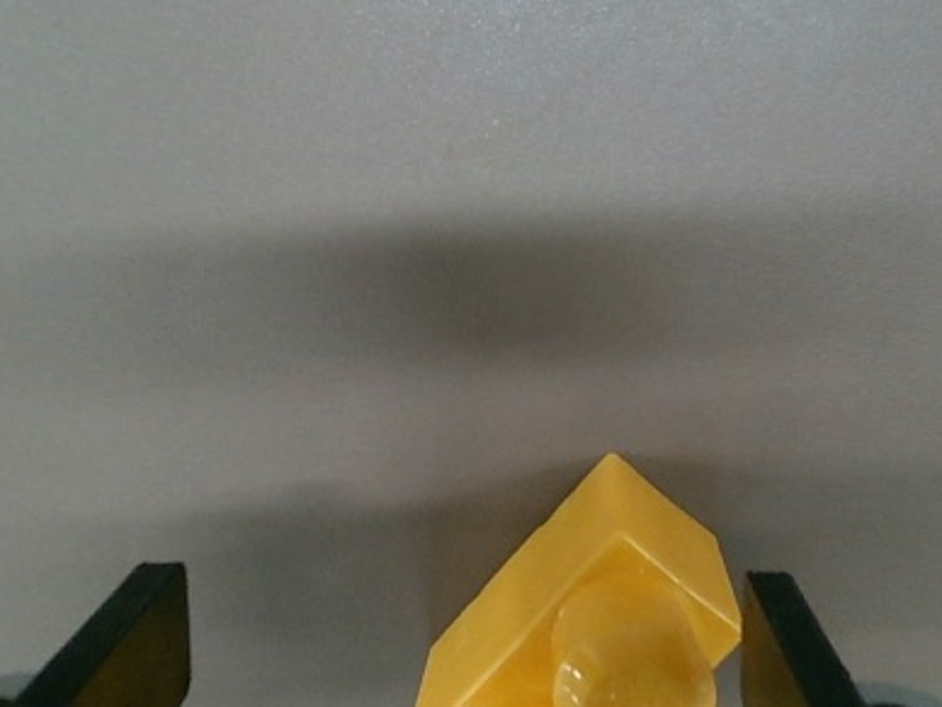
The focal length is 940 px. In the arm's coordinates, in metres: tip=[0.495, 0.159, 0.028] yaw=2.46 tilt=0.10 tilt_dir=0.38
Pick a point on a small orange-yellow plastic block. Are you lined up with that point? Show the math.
Small orange-yellow plastic block: pixel (571, 674)
Going straight down, the gripper lands at: (487, 496)
Error right in the image ≈ 0.018 m
Error up in the image ≈ 0.000 m
Image right, in the arm's axes = (cos(yaw), sin(yaw)) = (cos(2.46), sin(2.46)) = (-0.777, 0.630)
Image up, in the arm's axes = (-sin(yaw), cos(yaw)) = (-0.630, -0.777)
Move = error right * image right + error up * image up = 0.018 * (-0.777, 0.630) + 0.000 * (-0.630, -0.777) = (-0.014, 0.011) m
Target = tip + move = (0.495, 0.159) + (-0.014, 0.011) = (0.481, 0.170) m
Distance to move = sqrt((-0.014)^2 + 0.011^2) = 0.018 m
Lined up (within 0.02 m)? 0.018 < 0.02, so yes
